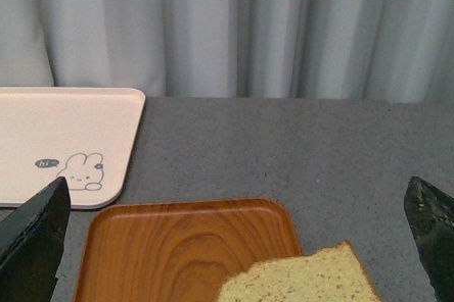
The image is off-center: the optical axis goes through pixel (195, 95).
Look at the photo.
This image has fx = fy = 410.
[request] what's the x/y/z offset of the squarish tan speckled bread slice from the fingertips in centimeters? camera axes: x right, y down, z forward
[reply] [8.5, 14.9, 24.6]
